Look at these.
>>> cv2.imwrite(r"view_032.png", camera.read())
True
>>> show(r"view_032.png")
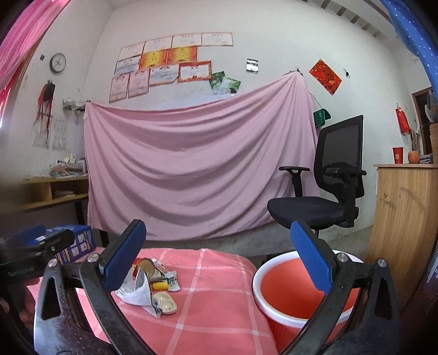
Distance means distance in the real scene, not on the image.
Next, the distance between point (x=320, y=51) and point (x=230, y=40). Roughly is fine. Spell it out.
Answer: one hundred one centimetres
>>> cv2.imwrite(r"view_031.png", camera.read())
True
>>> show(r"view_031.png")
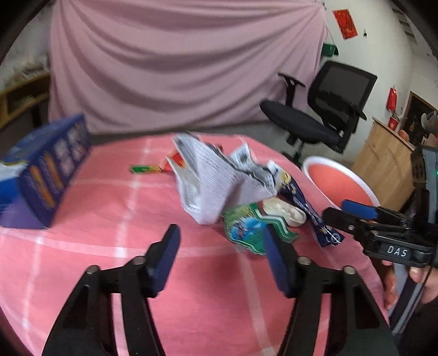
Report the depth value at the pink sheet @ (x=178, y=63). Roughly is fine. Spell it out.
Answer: seventy-four centimetres
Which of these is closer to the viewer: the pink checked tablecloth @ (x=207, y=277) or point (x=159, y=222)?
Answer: the pink checked tablecloth @ (x=207, y=277)
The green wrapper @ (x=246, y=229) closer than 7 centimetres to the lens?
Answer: no
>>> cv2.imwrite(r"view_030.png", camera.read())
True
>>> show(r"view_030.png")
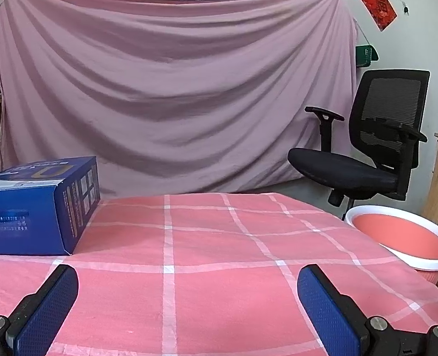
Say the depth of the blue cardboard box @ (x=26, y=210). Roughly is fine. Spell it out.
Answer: twenty centimetres
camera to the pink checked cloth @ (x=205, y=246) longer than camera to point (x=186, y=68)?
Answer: no
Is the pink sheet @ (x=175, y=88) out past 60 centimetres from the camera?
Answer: yes
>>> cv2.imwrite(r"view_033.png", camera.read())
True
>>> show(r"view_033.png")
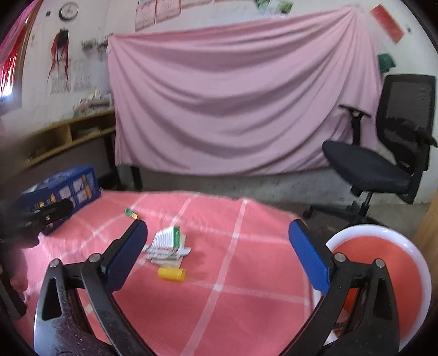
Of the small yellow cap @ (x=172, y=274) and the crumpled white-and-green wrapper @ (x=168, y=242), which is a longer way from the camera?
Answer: the crumpled white-and-green wrapper
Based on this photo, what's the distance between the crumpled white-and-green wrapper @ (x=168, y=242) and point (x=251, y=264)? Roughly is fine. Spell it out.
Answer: twelve centimetres
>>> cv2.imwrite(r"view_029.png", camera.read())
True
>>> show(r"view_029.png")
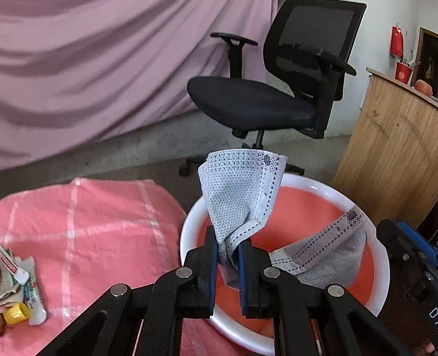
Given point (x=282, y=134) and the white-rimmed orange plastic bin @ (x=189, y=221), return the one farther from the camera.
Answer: point (x=282, y=134)
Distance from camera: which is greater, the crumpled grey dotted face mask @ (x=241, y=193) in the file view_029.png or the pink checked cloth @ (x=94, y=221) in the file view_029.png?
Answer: the pink checked cloth
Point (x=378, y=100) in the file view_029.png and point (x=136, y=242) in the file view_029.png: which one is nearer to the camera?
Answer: point (x=136, y=242) in the file view_029.png
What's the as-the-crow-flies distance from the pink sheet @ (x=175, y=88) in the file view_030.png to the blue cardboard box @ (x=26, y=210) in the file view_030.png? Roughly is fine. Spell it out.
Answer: ninety-nine centimetres
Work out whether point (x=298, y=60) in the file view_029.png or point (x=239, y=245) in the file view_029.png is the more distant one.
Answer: point (x=298, y=60) in the file view_029.png
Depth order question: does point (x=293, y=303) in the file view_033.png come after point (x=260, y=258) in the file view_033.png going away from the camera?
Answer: no
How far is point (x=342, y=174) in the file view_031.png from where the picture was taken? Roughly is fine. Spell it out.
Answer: forty-four centimetres
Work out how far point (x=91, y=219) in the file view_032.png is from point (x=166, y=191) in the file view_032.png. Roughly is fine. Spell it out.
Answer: sixty-eight centimetres
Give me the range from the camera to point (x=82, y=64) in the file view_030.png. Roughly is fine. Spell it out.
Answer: ninety-four centimetres
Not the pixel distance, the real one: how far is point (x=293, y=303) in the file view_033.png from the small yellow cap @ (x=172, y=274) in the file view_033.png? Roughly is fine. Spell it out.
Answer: fourteen centimetres
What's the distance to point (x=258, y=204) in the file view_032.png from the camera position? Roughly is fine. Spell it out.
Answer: one hundred thirteen centimetres
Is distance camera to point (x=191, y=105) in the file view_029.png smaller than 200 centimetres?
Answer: yes
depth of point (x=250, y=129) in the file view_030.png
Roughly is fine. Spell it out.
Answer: one hundred twenty-three centimetres
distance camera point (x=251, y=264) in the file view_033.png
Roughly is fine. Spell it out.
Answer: eighteen centimetres
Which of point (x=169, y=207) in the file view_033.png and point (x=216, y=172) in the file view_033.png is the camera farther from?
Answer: point (x=216, y=172) in the file view_033.png
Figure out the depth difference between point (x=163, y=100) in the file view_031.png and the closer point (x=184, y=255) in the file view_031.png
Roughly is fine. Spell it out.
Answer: seventy-three centimetres
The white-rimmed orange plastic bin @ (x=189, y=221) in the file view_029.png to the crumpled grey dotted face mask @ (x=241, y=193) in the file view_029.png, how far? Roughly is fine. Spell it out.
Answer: sixteen centimetres
